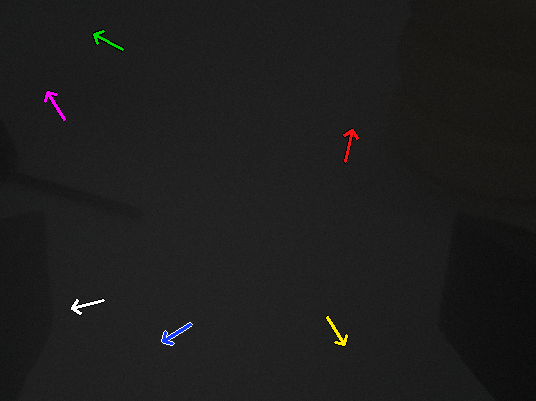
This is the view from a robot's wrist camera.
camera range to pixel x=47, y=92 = 0.352 m
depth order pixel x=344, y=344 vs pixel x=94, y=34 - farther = Pixel x=94, y=34
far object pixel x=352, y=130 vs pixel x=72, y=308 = Pixel x=352, y=130
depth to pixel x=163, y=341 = 0.207 m
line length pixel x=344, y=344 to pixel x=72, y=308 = 0.109 m
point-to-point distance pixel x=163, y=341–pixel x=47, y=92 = 0.220 m
